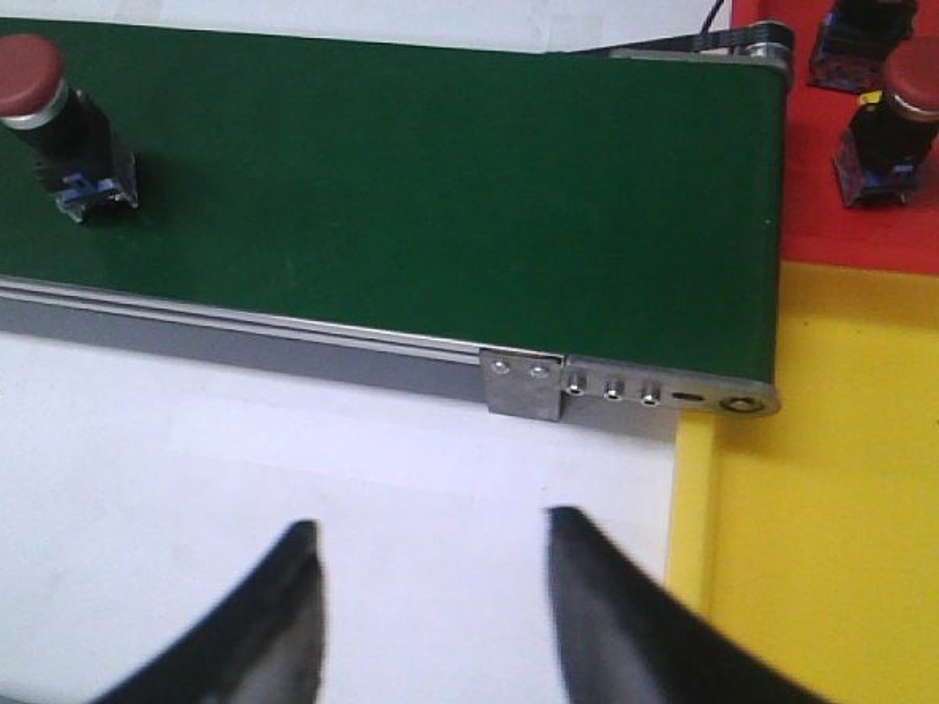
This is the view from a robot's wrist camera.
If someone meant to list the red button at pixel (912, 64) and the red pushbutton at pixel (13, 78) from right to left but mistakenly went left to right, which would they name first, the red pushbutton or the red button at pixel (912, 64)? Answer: the red pushbutton
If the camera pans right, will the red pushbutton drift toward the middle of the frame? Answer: no
